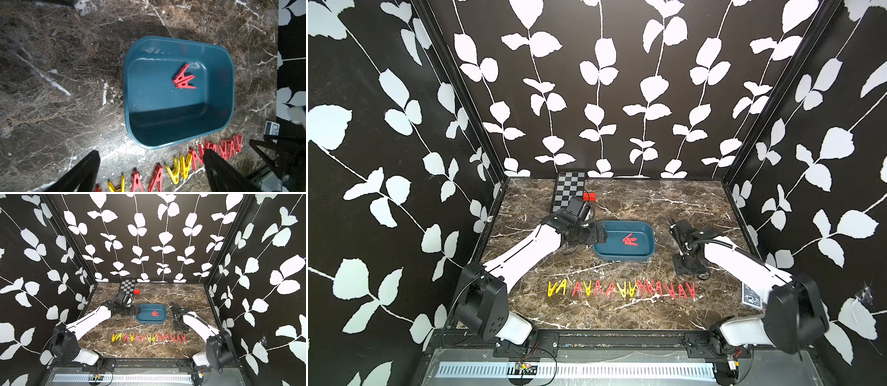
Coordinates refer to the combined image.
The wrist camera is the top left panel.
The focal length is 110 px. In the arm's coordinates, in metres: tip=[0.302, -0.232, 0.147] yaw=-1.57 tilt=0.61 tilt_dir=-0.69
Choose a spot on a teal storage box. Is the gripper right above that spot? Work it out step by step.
Teal storage box: pixel (149, 103)
Where the gripper would land: (132, 130)
Error right in the picture ~ 0.054 m
Error up in the picture ~ 0.029 m
Picture right, in the arm's axes = (cos(yaw), sin(yaw)) = (cos(-1.57), sin(-1.57)) = (0.001, -1.000)
Picture up, in the arm's axes = (-sin(yaw), cos(yaw)) = (1.000, 0.001)
Move = error right * picture right + error up * picture up = 0.054 * (0.001, -1.000) + 0.029 * (1.000, 0.001) = (0.029, -0.054) m
Target = tip + move = (0.302, -0.232) + (0.029, -0.054) = (0.331, -0.286) m
Length of the move = sqrt(0.029**2 + (-0.054)**2) = 0.061 m
Lined up (within 0.02 m)? 0.061 >= 0.02, so no
